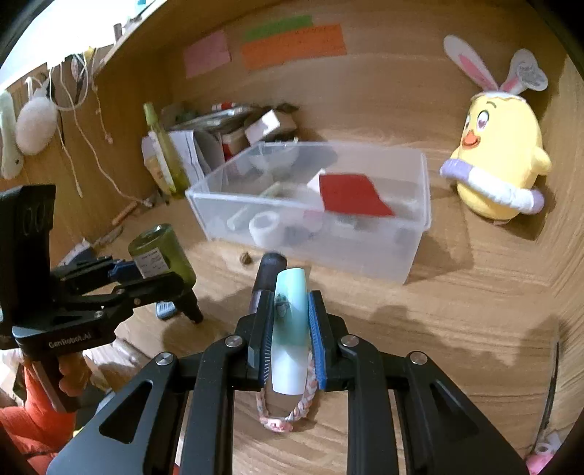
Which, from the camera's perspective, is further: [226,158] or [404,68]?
[226,158]

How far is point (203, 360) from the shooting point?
0.064 m

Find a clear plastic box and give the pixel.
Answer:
(423, 183)

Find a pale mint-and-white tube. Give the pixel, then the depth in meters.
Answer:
[290, 329], 0.108 meters

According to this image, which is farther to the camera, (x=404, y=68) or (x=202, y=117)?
(x=202, y=117)

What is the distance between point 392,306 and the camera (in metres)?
0.177

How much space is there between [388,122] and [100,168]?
59.1 cm

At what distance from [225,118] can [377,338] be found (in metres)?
0.378

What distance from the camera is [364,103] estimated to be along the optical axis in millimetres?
321

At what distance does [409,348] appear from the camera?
14.4 cm

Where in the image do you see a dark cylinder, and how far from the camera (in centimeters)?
(268, 270), 20.2 centimeters

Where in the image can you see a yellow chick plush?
(500, 146)

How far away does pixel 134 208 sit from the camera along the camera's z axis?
1.512 ft

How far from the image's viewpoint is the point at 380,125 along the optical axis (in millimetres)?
335

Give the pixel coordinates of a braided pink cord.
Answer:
[285, 420]

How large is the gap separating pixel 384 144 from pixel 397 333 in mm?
330

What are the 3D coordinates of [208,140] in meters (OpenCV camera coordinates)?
(-0.142, -0.182, 0.358)

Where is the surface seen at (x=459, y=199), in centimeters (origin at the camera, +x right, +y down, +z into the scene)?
(26.1, -6.5, 26.6)

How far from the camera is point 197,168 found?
374 mm

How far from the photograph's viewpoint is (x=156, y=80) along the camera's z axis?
40.6 centimetres

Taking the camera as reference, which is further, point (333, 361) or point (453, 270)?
point (453, 270)

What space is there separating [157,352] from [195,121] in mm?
404
